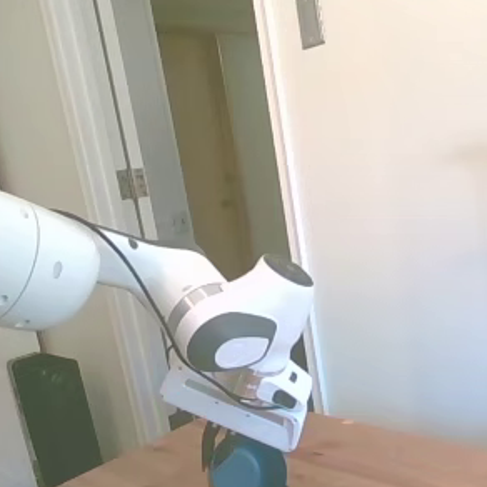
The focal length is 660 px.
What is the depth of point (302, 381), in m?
0.872
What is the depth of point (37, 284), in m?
0.524
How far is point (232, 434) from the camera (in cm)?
90.3
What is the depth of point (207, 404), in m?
0.877
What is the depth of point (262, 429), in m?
0.883
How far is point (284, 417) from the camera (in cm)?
87.2
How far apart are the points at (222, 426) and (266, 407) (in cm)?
8.5
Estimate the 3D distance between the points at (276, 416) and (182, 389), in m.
0.129
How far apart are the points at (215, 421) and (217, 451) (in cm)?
5.6
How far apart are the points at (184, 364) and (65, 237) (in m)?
0.332
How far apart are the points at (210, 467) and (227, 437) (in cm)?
6.3
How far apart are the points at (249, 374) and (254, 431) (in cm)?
10.8
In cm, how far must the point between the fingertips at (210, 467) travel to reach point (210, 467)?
1.6
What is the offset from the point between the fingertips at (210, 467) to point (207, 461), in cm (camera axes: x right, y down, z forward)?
-0.1, -1.4, -2.0
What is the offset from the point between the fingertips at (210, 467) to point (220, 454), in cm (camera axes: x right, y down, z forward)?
2.0, -2.5, -2.9
